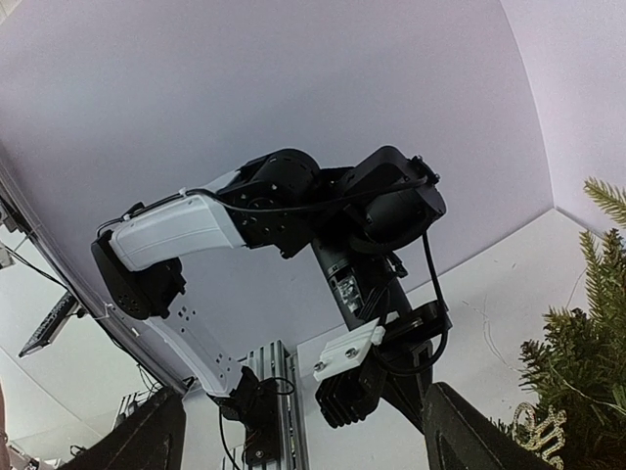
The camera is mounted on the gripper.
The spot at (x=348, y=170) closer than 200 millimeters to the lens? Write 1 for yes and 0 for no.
0
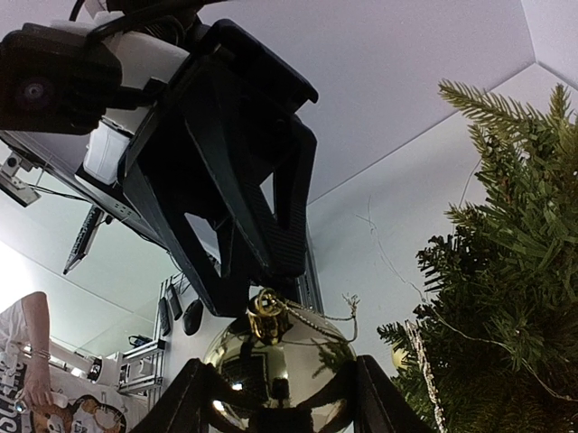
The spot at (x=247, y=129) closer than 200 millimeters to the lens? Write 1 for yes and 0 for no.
1
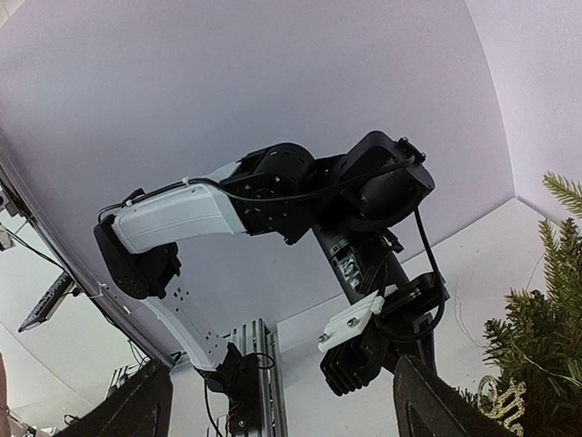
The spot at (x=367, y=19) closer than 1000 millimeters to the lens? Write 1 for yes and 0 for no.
1
